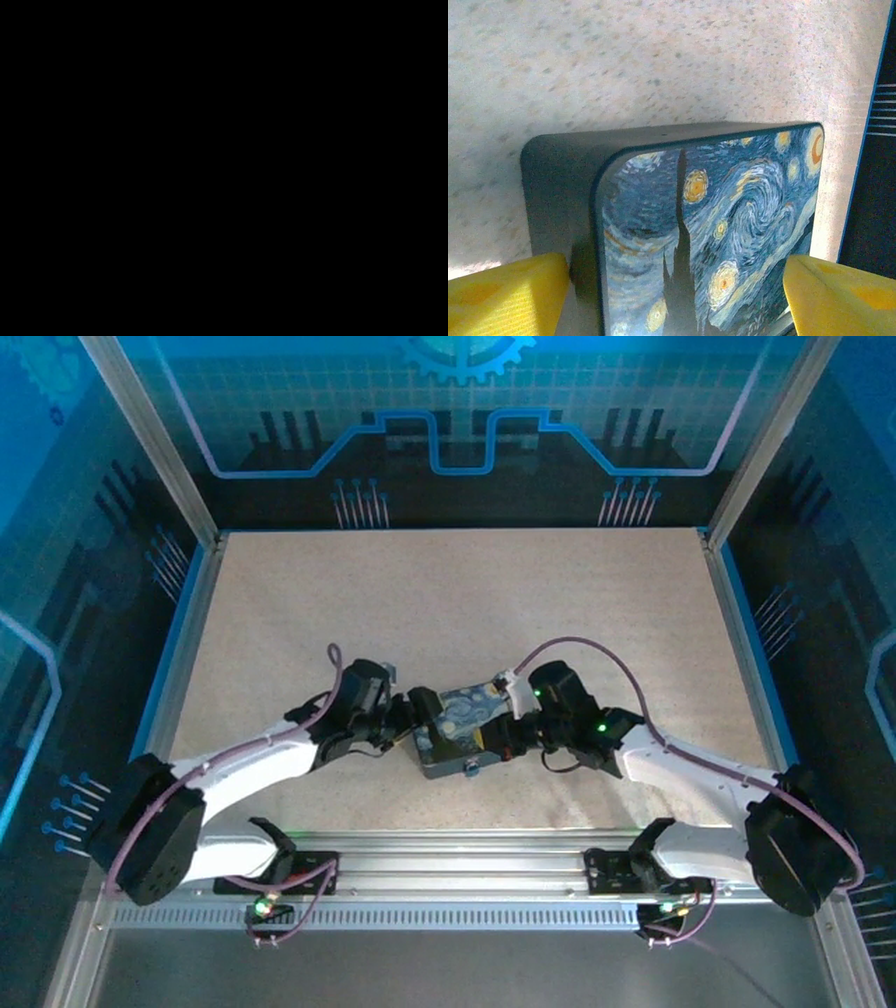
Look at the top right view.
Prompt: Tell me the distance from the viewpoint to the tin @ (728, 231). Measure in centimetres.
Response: Approx. 11.8 centimetres.

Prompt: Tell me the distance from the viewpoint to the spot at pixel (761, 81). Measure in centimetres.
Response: Approx. 25.9 centimetres.

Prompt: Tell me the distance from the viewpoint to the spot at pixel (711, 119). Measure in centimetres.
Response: Approx. 21.6 centimetres.

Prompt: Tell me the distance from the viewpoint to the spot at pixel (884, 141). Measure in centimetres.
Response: Approx. 60.5 centimetres.

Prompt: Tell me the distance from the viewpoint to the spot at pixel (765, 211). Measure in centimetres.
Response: Approx. 13.9 centimetres.

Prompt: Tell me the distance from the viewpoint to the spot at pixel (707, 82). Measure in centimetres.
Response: Approx. 20.5 centimetres.

